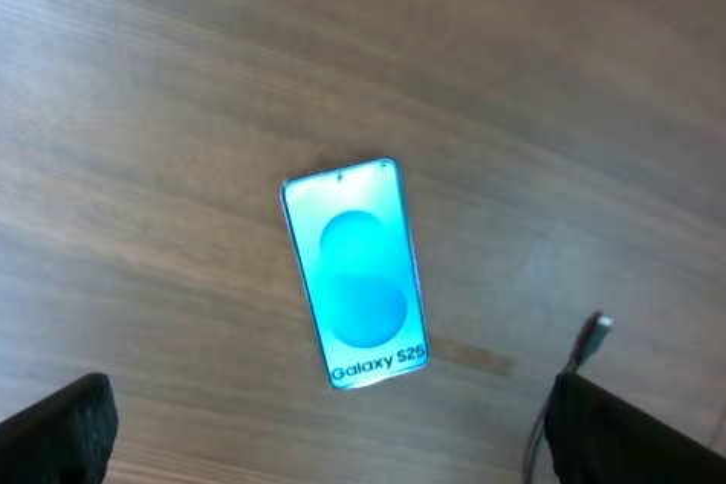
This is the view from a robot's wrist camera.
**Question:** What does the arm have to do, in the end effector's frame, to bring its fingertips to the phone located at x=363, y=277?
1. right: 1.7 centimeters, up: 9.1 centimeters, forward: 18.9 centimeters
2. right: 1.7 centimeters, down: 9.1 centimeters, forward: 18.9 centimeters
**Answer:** 2.

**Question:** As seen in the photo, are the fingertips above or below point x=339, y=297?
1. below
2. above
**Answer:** 1.

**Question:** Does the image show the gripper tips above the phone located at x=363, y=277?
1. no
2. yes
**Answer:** 1.

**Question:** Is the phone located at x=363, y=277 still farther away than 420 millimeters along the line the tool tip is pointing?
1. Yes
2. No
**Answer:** 2.

